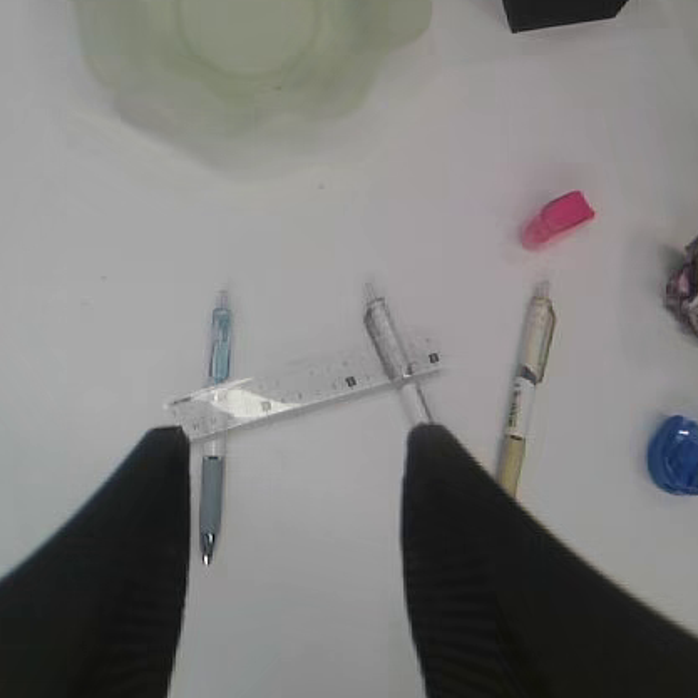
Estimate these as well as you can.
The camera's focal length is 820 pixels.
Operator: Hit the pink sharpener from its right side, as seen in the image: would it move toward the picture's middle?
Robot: yes
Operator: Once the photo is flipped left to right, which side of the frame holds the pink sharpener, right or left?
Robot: left
